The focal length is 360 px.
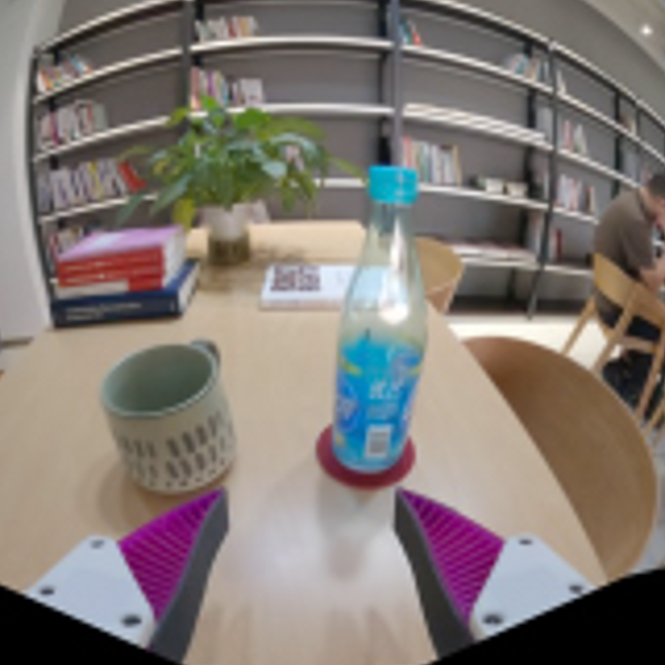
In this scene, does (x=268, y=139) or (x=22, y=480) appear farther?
(x=268, y=139)

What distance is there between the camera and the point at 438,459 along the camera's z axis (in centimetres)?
30.0

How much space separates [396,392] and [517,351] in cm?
41.1

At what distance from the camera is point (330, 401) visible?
1.211 ft

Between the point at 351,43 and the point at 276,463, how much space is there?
1993 mm

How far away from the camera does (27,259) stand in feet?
5.230

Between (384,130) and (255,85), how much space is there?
779 mm

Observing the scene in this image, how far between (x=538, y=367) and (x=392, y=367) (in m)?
0.426

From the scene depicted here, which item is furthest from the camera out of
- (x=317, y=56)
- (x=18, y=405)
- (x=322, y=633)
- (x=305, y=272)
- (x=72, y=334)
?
(x=317, y=56)

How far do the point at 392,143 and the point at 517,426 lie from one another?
5.783ft

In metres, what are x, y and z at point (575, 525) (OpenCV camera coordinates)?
(0.212, 0.158, 0.220)

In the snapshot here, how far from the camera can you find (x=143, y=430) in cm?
20.7

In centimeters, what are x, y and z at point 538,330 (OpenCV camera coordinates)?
(140.6, -3.2, 219.1)

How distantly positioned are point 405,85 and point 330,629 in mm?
2354

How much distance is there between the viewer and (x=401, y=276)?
8.61 inches

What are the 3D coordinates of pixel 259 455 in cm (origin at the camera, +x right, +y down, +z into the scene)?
(-6.2, 10.6, 29.8)

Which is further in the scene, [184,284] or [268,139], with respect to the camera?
[268,139]

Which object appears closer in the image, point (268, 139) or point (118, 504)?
point (118, 504)

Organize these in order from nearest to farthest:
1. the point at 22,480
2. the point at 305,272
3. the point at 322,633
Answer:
the point at 322,633, the point at 22,480, the point at 305,272

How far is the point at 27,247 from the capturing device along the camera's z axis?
156.2cm

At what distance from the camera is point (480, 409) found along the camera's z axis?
36.1cm

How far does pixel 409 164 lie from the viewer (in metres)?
1.854

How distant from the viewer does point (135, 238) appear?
525 mm
